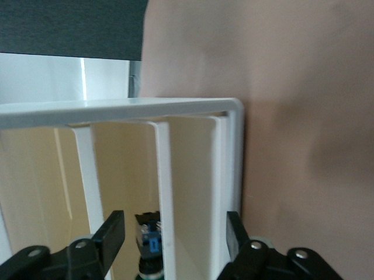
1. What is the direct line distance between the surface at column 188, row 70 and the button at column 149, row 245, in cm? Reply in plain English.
Straight-line distance, the surface at column 188, row 70 to the button at column 149, row 245: 25.9 cm.
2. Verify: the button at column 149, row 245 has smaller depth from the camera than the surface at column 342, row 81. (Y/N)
N
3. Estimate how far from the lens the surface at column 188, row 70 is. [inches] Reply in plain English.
The surface at column 188, row 70 has a depth from the camera of 14.2 in.
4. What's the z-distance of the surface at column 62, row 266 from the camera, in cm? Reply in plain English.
Seen from the camera, the surface at column 62, row 266 lies at a depth of 10.2 cm.
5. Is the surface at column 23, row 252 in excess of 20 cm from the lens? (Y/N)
N
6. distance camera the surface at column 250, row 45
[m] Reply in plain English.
The camera is separated from the surface at column 250, row 45 by 0.228 m.
